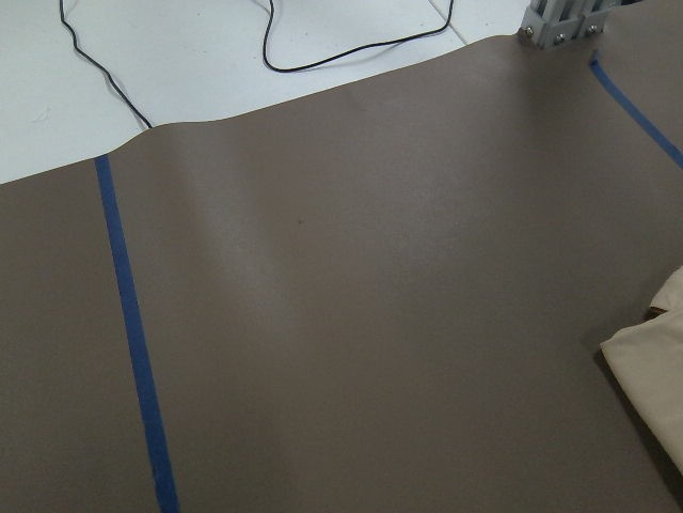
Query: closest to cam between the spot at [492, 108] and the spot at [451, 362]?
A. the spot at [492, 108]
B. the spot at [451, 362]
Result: B
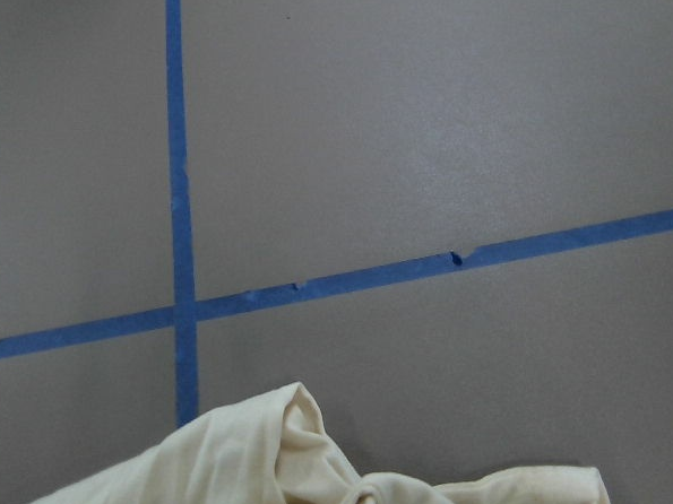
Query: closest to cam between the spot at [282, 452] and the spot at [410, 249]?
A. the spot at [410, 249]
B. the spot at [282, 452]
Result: B
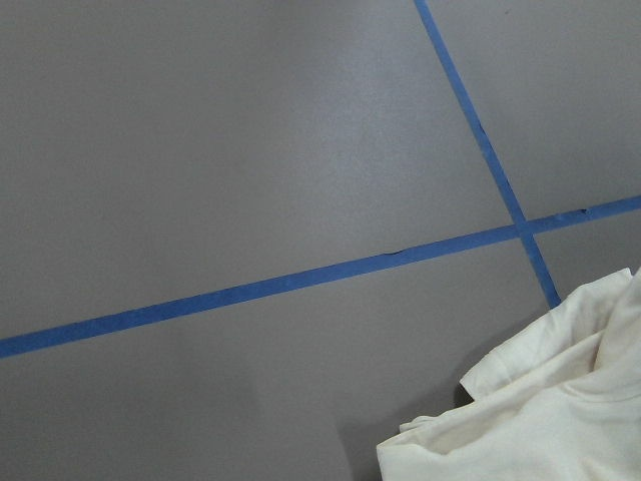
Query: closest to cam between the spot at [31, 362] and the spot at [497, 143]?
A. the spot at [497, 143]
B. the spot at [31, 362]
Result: B
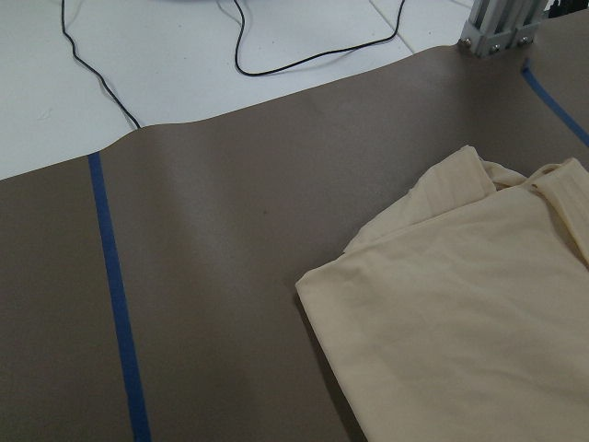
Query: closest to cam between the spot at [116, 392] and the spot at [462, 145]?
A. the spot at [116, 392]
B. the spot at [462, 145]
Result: A
